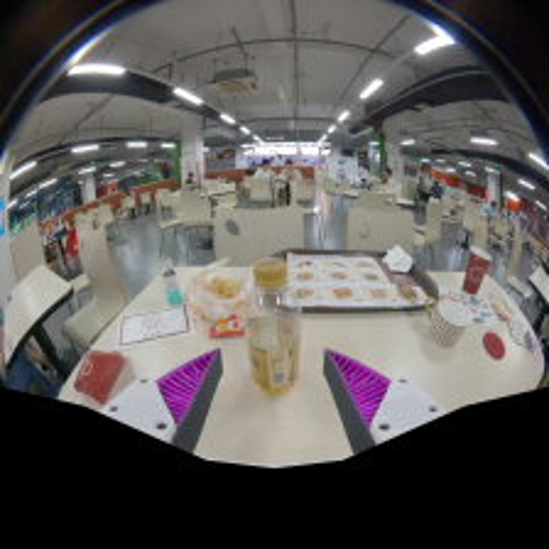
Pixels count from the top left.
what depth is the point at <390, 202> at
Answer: It's 60 in away.
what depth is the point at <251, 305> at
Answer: It's 8 in away.
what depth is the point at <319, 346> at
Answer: It's 13 in away.
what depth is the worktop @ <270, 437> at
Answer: It's 8 in away.
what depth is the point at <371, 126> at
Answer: It's 202 in away.
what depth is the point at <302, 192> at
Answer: It's 148 in away.
